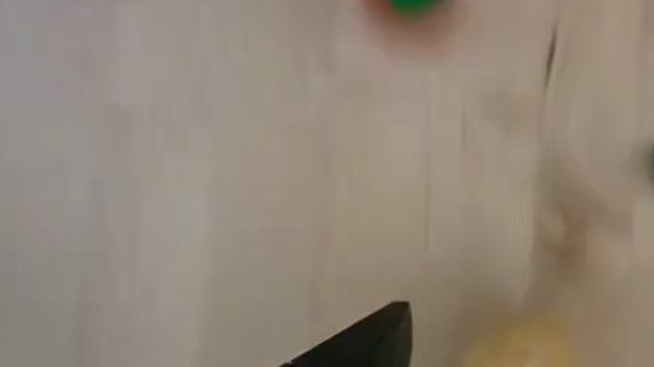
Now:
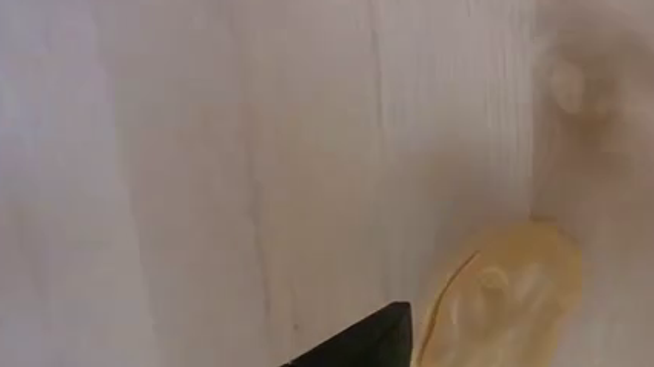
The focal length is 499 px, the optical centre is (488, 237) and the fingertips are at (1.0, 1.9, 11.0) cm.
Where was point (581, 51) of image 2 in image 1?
[564, 205]
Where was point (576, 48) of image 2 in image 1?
[561, 202]
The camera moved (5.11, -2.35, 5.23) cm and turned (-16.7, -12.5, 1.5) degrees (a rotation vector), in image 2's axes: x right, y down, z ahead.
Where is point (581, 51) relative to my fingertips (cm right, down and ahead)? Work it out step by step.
Same point in image 1: (564, 205)
Lens distortion: small
Without the rotation = (564, 205) rotated by (16.7, 12.5, -1.5) degrees = (688, 40)
Parallax in x = 688 - 581 = 107 px
Pixels from centre = 688 - 488 = 200 px
Depth = (focal length * move right - pixels from centre * move ahead) / parallax = (499 * 5.11 - 200 * 5.23) / 107 = (2549.89 - 1046) / 107 = 1503.89 / 107 = 14.1 cm
Right of the camera = (x - centre x) * depth / focal length = (581 - 488) * 14.1 / 499 = 2.6 cm
Down from the camera = (y - centre y) * depth / focal length = (51 - 237) * 14.1 / 499 = -5.3 cm
From the fingertips = (right, down, depth) - fingertips = (2.6, -5.3, 14.1) - (1.0, 1.9, 11.0) = (1.6, -7.2, 3.1) cm
Between the fingers? no
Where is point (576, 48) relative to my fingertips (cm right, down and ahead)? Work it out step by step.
Same point in image 1: (561, 202)
Lens distortion: small
Without the rotation = (561, 202) rotated by (16.7, 12.5, -1.5) degrees = (685, 37)
Parallax in x = 685 - 576 = 109 px
Pixels from centre = 685 - 488 = 197 px
Depth = (focal length * move right - pixels from centre * move ahead) / parallax = (499 * 5.11 - 197 * 5.23) / 109 = (2549.89 - 1030.31) / 109 = 1519.58 / 109 = 13.9 cm
Right of the camera = (x - centre x) * depth / focal length = (576 - 488) * 13.9 / 499 = 2.5 cm
Down from the camera = (y - centre y) * depth / focal length = (48 - 237) * 13.9 / 499 = -5.3 cm
From the fingertips = (right, down, depth) - fingertips = (2.5, -5.3, 13.9) - (1.0, 1.9, 11.0) = (1.5, -7.2, 2.9) cm
Between the fingers? no
